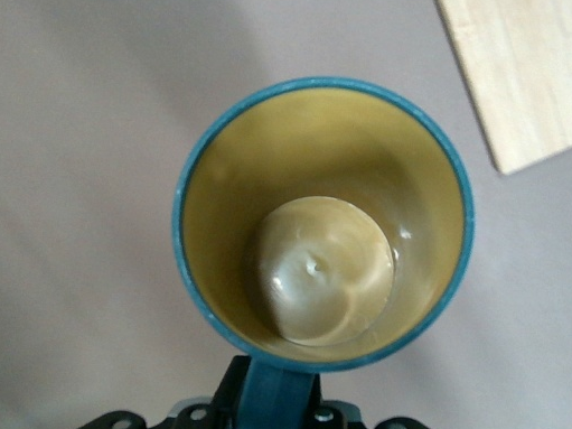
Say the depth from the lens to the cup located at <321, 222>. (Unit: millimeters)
197 mm.

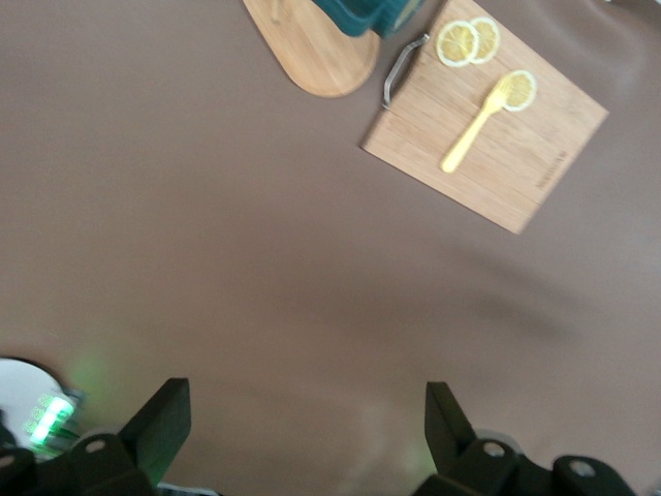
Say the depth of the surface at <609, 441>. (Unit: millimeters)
1097 mm.

